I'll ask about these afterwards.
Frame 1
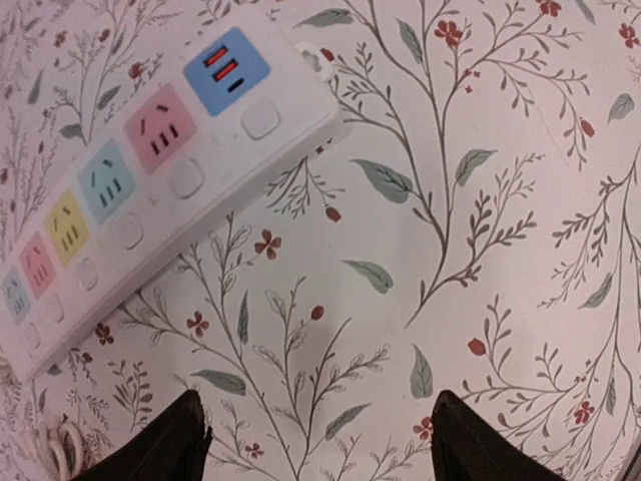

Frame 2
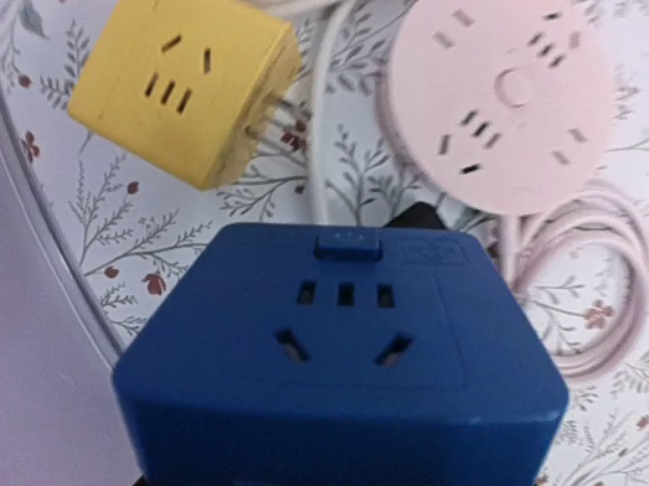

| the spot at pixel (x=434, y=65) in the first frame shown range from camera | 15.1 cm. |
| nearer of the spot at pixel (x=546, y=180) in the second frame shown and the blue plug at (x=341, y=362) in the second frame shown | The blue plug at (x=341, y=362) in the second frame shown. |
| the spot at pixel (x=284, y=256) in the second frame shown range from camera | 7.8 cm. |
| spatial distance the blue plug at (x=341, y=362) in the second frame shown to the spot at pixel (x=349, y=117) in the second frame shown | 14.3 cm. |
